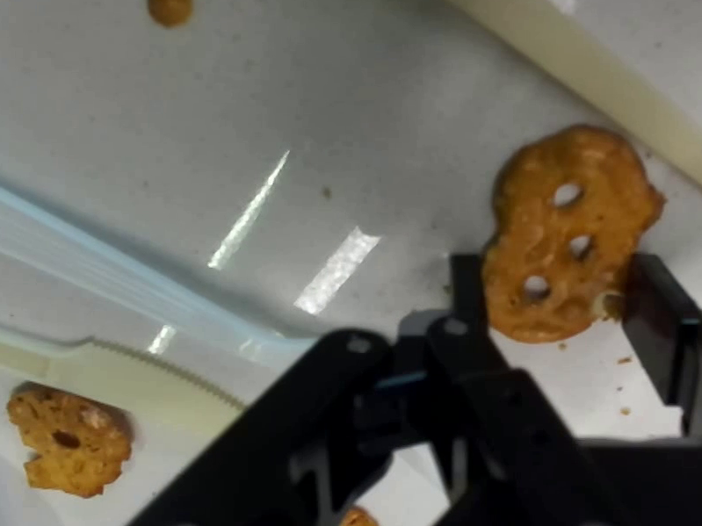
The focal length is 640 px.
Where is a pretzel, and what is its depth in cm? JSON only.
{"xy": [584, 157], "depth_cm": 15.1}
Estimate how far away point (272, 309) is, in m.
0.172
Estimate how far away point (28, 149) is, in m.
0.149
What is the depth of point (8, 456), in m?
0.191
